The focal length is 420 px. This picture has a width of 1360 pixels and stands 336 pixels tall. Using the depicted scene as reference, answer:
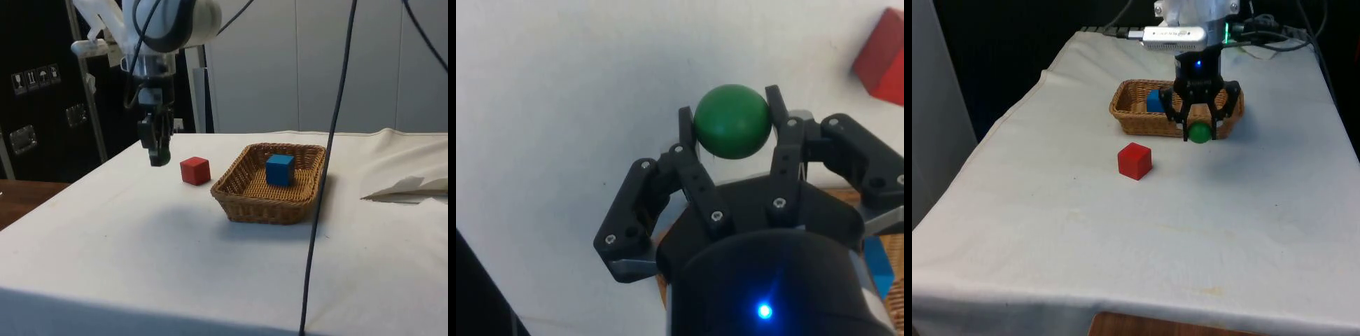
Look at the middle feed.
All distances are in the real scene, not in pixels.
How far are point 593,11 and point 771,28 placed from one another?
5.25 inches

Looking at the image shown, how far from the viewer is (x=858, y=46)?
1.064ft

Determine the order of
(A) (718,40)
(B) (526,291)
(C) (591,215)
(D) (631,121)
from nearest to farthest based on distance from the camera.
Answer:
1. (A) (718,40)
2. (D) (631,121)
3. (C) (591,215)
4. (B) (526,291)

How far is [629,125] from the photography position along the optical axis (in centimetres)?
38.0

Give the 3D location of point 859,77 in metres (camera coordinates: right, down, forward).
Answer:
(0.132, -0.072, 0.318)

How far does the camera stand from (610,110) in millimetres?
371

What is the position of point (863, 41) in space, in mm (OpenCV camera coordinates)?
(136, -100, 322)

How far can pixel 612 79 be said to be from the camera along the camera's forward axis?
1.156 ft

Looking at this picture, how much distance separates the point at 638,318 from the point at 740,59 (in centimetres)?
38.4

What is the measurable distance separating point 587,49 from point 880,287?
0.33m

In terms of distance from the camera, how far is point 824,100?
354 mm

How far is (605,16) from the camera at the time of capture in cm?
32.0

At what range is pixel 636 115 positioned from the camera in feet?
1.22

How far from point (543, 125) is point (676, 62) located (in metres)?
0.14

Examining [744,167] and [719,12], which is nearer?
[719,12]

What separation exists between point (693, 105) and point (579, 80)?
0.10 meters

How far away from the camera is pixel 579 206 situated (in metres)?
0.45

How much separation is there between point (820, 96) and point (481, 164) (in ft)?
1.05

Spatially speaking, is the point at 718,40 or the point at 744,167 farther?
the point at 744,167

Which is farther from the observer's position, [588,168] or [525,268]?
[525,268]

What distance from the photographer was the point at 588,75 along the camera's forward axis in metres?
0.35

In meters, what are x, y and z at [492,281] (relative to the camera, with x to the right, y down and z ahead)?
(-0.236, 0.133, 0.536)

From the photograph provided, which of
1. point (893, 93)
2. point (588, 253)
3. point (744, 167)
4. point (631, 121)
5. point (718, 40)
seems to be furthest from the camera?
point (588, 253)
